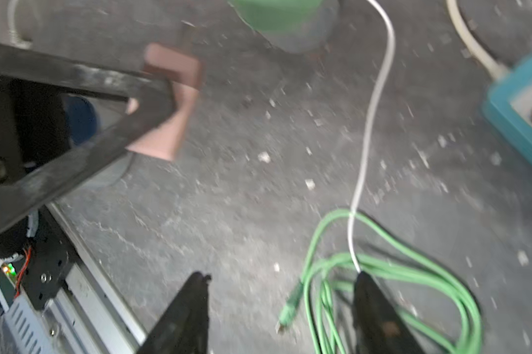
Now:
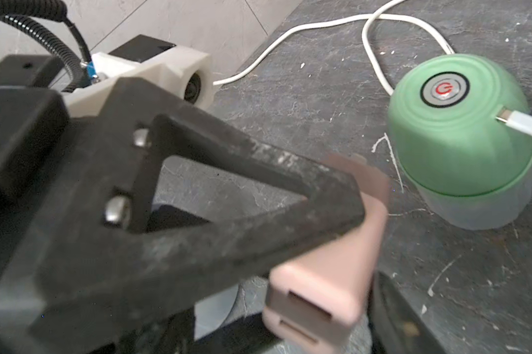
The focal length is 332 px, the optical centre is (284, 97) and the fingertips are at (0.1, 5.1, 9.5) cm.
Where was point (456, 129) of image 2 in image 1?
out of view
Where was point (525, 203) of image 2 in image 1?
[332, 24]
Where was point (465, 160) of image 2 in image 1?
[269, 0]
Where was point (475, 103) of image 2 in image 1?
out of view
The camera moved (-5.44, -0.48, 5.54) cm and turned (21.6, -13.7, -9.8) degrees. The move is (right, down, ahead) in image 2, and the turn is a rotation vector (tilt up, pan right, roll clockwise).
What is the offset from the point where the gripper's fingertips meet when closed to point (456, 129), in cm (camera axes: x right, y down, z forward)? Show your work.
In image 1: out of view, so can't triangulate
Depth by eye: about 18.9 cm
Right of the camera: about 9.9 cm
Down from the camera: about 1.7 cm
Offset = (right, down, depth) - fingertips = (9.9, 1.7, 18.9) - (0.1, 5.1, 9.5) = (9.8, -3.4, 9.4) cm
If I closed now, would that point be between the fingertips? no
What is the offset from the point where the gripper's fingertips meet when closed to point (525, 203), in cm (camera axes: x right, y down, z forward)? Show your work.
In image 1: (332, 24)
Lens distortion: small
Corrected for the turn = (332, 24) rotated by (-21.6, 13.7, 9.8) degrees = (419, 167)
Disparity in x = 419 - 525 = -106 px
Pixels from centre = 419 - 284 = 135 px
Depth = (focal length * move right - pixels from centre * move ahead) / disparity = (332 * (-5.44) - 135 * 5.54) / (-106) = (-1806.08 - 747.9) / (-106) = -2553.98 / (-106) = 24.1 cm
Right of the camera: about 17.6 cm
Down from the camera: about 7.2 cm
Offset = (right, down, depth) - fingertips = (17.6, 7.2, 24.1) - (0.1, 5.1, 9.5) = (17.5, 2.1, 14.6) cm
If I closed now, would that point be between the fingertips? no
